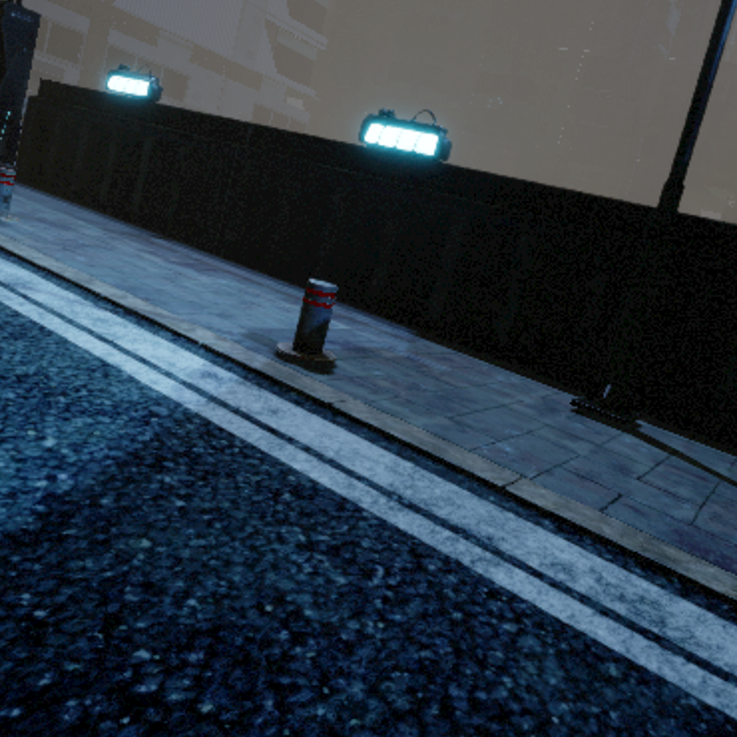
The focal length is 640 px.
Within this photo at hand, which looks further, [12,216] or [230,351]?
[12,216]

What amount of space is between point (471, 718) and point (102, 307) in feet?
14.6

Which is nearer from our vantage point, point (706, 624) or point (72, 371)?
point (706, 624)

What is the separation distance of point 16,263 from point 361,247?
3589mm

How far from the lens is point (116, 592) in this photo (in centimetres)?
202

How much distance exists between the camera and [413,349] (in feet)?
21.1

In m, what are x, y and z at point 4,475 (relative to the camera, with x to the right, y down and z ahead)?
(-1.25, 0.36, 2.53)

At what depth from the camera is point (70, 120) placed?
39.1 ft

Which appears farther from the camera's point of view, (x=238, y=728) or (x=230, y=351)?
(x=230, y=351)

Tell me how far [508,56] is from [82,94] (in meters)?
61.4

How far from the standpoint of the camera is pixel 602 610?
2.42 metres

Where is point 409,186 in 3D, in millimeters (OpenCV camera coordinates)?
(517, -2218, 7521)

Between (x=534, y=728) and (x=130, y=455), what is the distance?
190cm

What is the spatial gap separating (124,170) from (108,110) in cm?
139

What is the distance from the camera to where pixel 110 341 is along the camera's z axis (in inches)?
172

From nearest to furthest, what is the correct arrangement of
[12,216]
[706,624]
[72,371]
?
[706,624] → [72,371] → [12,216]

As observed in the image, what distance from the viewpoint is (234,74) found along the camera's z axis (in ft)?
224

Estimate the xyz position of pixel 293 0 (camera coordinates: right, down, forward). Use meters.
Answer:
(-7.82, -39.74, 67.16)

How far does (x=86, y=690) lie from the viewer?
1.67 m

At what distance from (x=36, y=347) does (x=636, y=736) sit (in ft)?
11.7

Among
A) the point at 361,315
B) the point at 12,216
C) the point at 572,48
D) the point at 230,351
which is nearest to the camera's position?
the point at 230,351

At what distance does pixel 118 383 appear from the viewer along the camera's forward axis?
3669mm

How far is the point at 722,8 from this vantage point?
15.1 ft
